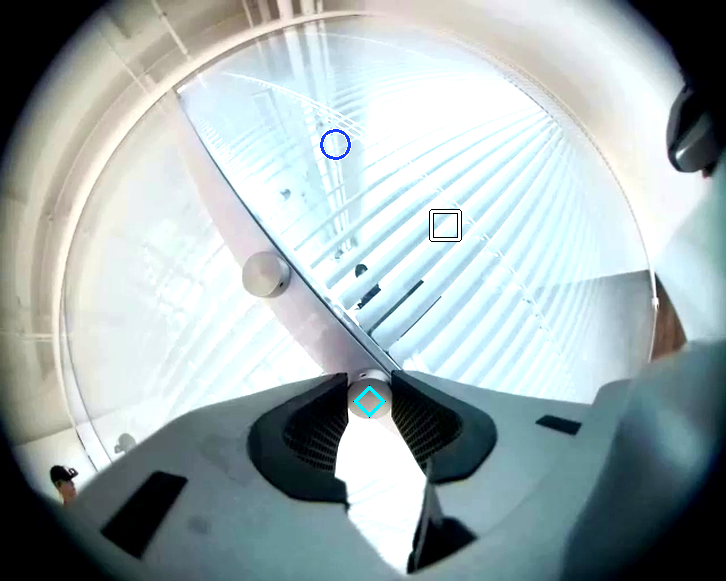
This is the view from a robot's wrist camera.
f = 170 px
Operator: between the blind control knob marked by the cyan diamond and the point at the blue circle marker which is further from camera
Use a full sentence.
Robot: Of the blind control knob marked by the cyan diamond and the point at the blue circle marker, the one sitting further away is the point at the blue circle marker.
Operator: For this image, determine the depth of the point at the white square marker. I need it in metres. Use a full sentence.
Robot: The distance from the camera to the point at the white square marker is 0.15m.
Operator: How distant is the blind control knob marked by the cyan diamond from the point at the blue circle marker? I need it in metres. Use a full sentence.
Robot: The blind control knob marked by the cyan diamond lies at a distance from the point at the blue circle marker of about 0.24m.
